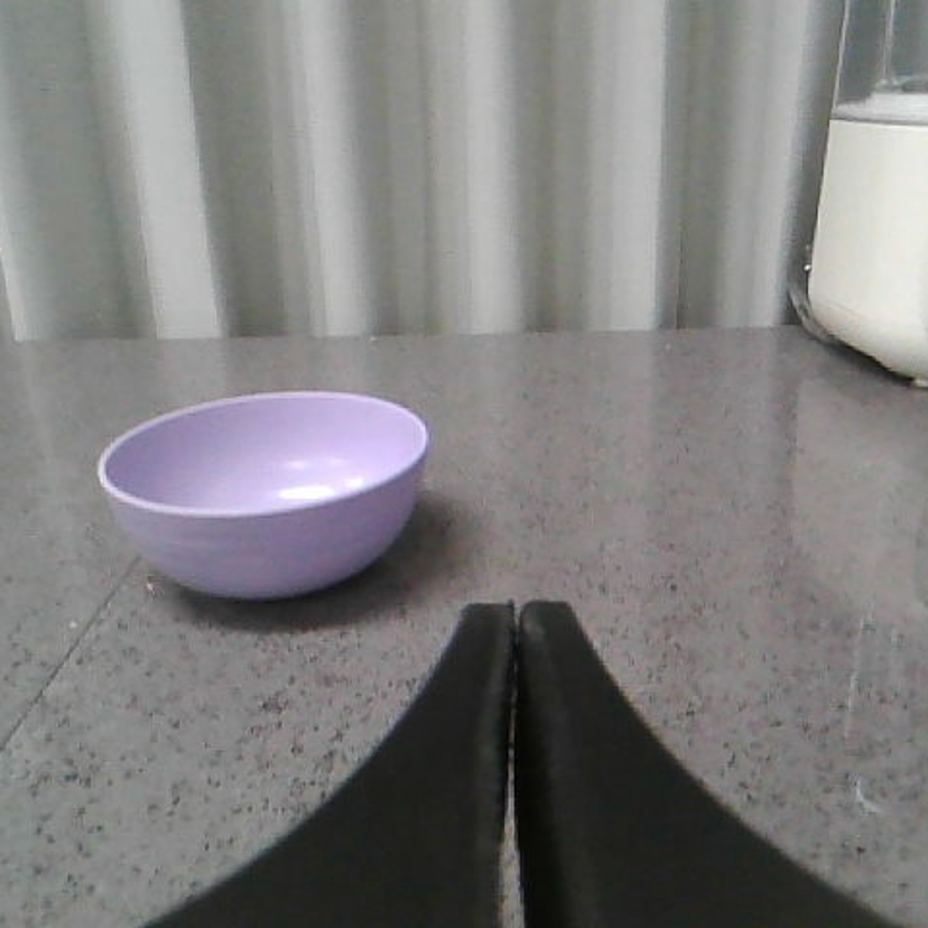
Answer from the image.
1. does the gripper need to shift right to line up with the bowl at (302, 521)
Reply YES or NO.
NO.
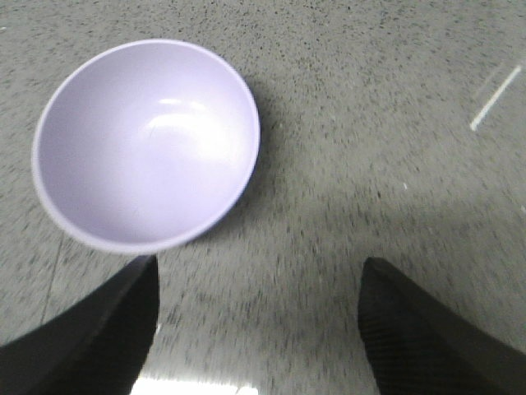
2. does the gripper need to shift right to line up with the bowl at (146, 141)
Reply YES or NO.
NO.
